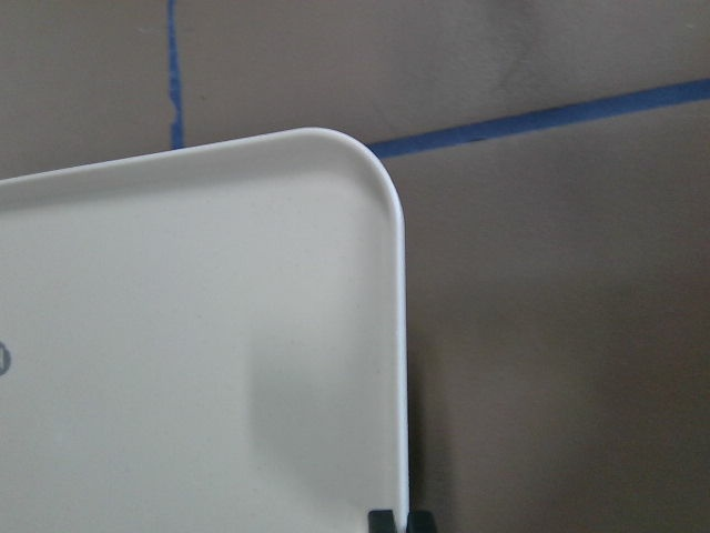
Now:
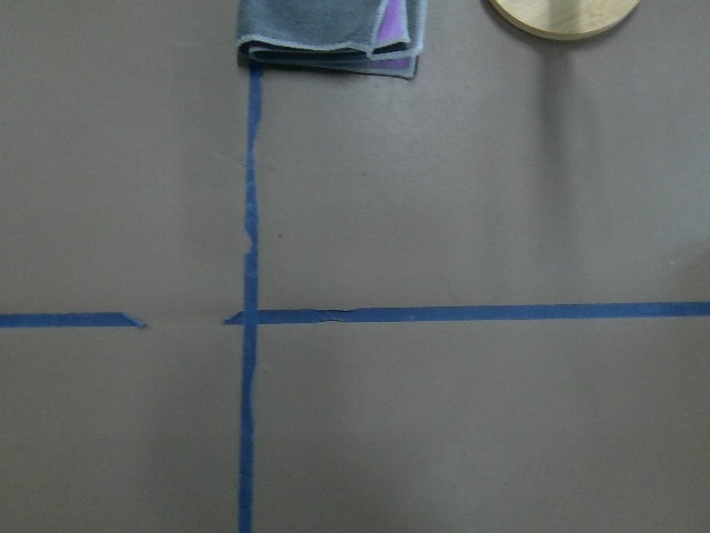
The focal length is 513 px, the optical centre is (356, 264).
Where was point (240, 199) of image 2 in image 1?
[165, 68]
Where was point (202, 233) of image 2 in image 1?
[132, 111]
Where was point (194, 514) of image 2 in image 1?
hidden
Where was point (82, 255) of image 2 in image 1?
[37, 154]
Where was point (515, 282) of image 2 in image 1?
[467, 96]
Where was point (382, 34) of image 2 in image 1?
out of view
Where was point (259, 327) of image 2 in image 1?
hidden
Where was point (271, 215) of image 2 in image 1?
[194, 79]
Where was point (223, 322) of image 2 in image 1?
hidden
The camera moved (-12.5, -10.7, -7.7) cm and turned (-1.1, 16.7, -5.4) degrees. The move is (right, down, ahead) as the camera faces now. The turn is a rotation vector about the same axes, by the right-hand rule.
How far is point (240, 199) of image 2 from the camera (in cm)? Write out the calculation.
Match in image 1: (165, 68)
Lens distortion: small
Corrected for the turn = (165, 68) rotated by (1.1, -16.7, 5.4) degrees = (-9, -6)
Parallax in x = -9 − 240 = -249 px
Pixels from centre = -9 − 356 = -365 px
Depth = (focal length × move right − pixels from centre × move ahead) ÷ parallax = (513 × (-12.5) − (-365) × (-7.7)) ÷ (-249) = (-6412.5 − 2810.5) ÷ (-249) = -9223 ÷ (-249) = 37.0 cm
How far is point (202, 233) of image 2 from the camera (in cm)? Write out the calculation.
Match in image 1: (132, 111)
Lens distortion: small
Corrected for the turn = (132, 111) rotated by (1.1, -16.7, 5.4) degrees = (-60, 36)
Parallax in x = -60 − 202 = -262 px
Pixels from centre = -60 − 356 = -416 px
Depth = (focal length × move right − pixels from centre × move ahead) ÷ parallax = (513 × (-12.5) − (-416) × (-7.7)) ÷ (-262) = (-6412.5 − 3203.2) ÷ (-262) = -9615.7 ÷ (-262) = 36.7 cm
